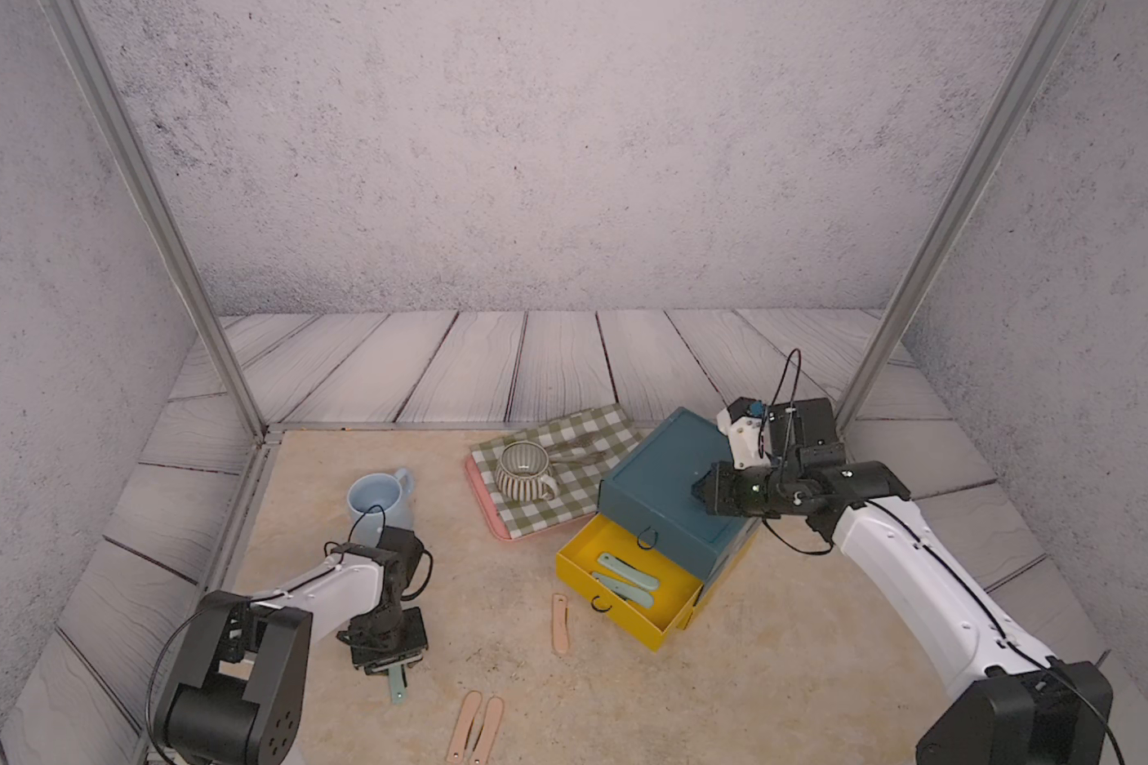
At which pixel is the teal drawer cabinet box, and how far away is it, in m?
(670, 518), 0.812 m
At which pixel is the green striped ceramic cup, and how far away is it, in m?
(522, 475), 1.060 m
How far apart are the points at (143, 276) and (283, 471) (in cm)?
40.7
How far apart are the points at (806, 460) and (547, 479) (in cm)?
48.8
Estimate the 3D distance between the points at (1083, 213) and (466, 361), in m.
0.881
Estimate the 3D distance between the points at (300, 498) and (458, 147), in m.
0.650
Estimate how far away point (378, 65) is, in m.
0.801
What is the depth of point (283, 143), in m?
0.868
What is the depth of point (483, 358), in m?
1.151
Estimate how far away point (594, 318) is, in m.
1.096
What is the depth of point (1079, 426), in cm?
74.1
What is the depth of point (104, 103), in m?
0.801
